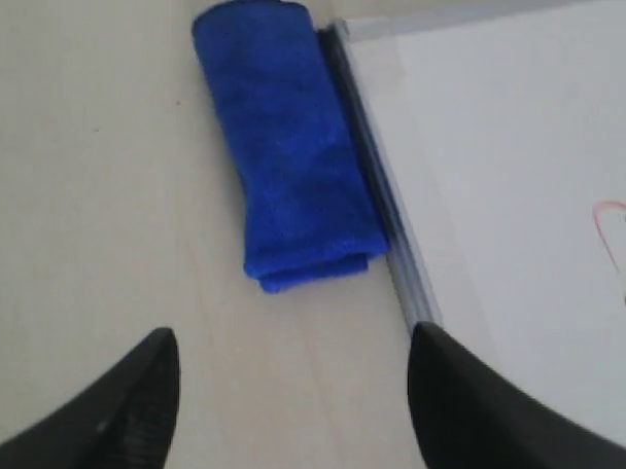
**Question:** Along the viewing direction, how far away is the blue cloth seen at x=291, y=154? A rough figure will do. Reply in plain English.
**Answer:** Around 0.24 meters.

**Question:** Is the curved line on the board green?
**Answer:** No, it's red.

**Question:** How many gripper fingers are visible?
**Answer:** There are two gripper fingers visible.

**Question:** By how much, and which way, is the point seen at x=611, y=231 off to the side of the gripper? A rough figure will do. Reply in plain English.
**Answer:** 0.19 meters right, approximately.

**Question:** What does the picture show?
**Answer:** A folded blue cloth lies on a pale surface beside a white board with a red line on it, with two dark gripper fingers at the bottom edge.

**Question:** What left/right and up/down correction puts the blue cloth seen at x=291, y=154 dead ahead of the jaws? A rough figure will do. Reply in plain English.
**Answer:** Shift it 0.00 meters left and 0.02 meters up.

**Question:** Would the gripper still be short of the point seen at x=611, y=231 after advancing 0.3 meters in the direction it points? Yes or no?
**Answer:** No

